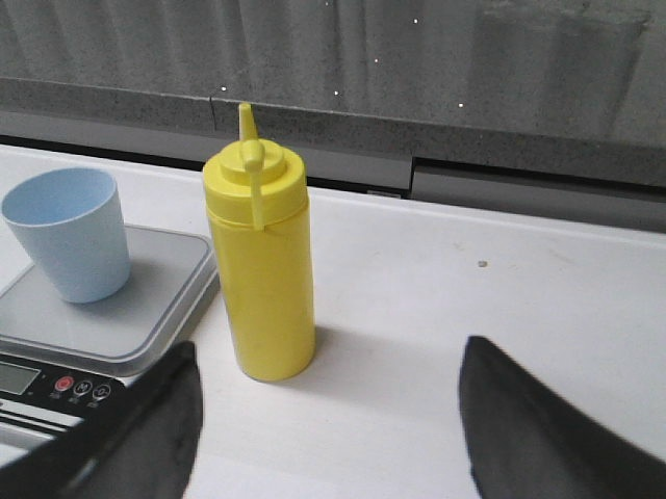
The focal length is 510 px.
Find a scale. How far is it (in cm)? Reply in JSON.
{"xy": [70, 356], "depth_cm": 36.2}
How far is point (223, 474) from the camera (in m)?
0.325
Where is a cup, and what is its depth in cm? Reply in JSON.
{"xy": [52, 212], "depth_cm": 38.9}
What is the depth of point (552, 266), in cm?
47.9
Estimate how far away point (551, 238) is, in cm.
51.3
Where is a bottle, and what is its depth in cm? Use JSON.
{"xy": [257, 203], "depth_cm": 28.1}
